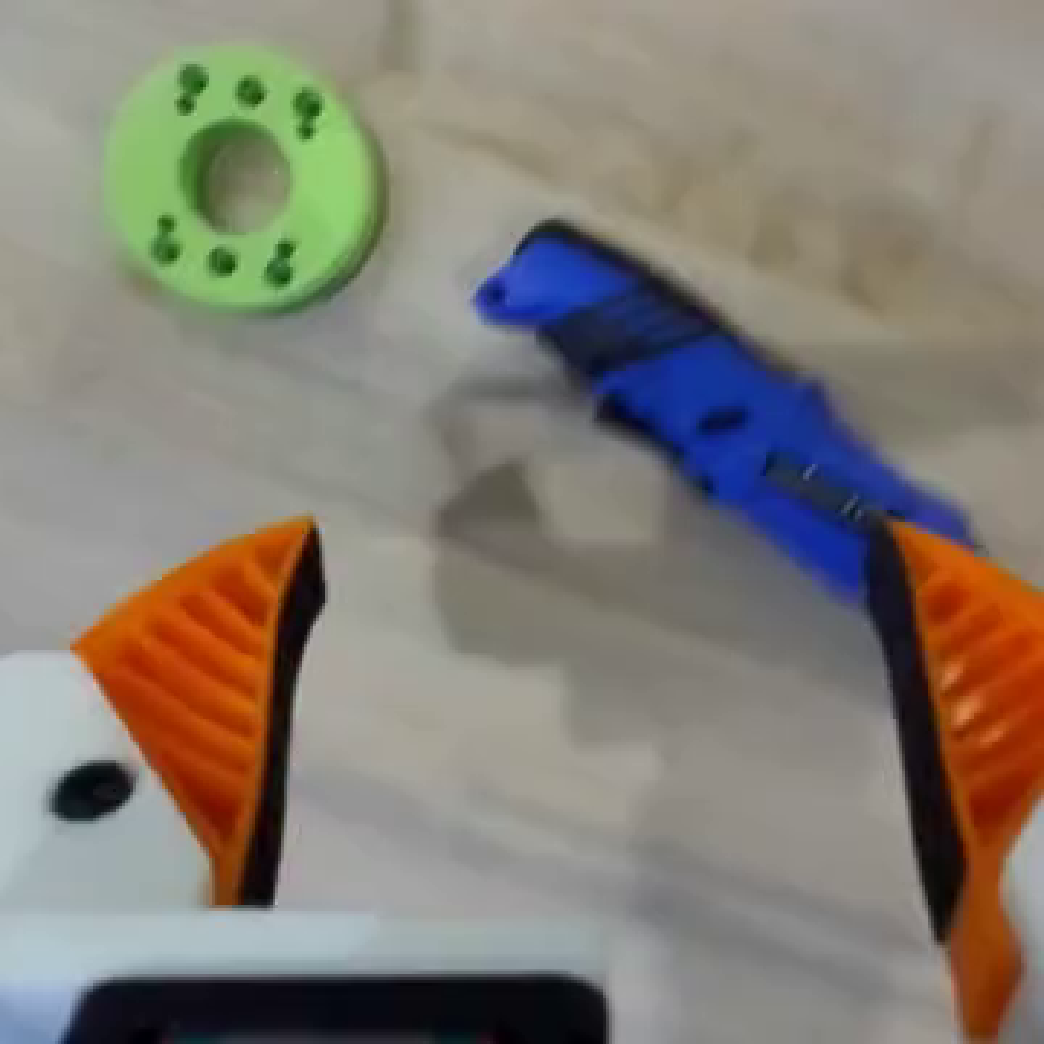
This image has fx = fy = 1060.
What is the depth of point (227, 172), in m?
0.367
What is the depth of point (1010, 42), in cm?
37.4
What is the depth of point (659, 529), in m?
0.385
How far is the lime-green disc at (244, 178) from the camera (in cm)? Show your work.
Physical size ≈ 9.0 cm
Edge pixels: (105, 178), (378, 178)
Apparent size = 378 - 105 = 273 px
Depth = focal length * physical size / apparent size = 1060 * 9.0 / 273 = 34.9 cm
